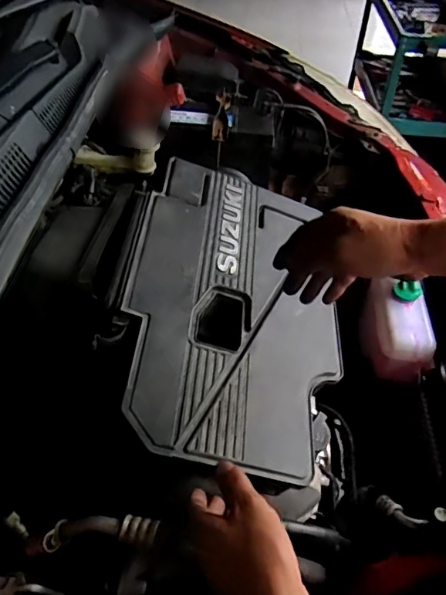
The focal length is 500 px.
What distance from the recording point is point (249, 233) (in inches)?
28.55

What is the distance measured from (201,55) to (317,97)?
280 millimetres

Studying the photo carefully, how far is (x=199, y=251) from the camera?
0.656m

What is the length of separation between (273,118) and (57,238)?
593mm

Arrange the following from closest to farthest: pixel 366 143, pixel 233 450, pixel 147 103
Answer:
pixel 233 450, pixel 147 103, pixel 366 143

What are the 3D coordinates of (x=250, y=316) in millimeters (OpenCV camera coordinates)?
(34, 23, 625)

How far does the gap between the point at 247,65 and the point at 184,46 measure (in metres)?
0.148

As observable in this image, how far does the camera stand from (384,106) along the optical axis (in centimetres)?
217.4

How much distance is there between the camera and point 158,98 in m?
0.925

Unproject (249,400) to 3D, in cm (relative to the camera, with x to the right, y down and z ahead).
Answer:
(3.0, 11.7, 56.8)

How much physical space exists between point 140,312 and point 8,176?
22.5 cm

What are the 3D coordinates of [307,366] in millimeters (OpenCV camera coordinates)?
(104, 85, 614)

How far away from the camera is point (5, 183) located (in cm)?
59.4

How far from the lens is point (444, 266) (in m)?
0.413

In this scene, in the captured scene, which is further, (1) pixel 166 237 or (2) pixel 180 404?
(1) pixel 166 237

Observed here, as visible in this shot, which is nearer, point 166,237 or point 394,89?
point 166,237

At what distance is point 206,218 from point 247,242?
6.6 cm

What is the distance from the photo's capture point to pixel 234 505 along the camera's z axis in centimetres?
37.5

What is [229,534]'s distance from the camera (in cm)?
35.8

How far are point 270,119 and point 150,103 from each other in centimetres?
25.5

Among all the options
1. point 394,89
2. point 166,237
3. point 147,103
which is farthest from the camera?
point 394,89

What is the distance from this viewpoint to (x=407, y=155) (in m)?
1.101

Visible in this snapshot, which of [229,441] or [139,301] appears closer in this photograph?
[229,441]
